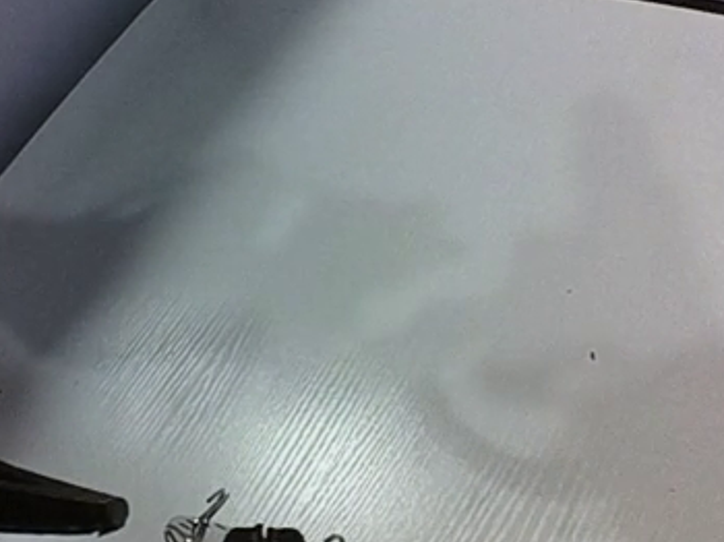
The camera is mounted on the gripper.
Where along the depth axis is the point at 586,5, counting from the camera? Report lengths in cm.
52.4
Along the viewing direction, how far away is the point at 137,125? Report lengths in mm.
621
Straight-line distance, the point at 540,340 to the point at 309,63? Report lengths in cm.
32.8
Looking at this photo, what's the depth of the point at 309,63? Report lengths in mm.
591
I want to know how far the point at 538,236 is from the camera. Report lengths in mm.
431
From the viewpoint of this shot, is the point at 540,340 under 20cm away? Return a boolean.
False
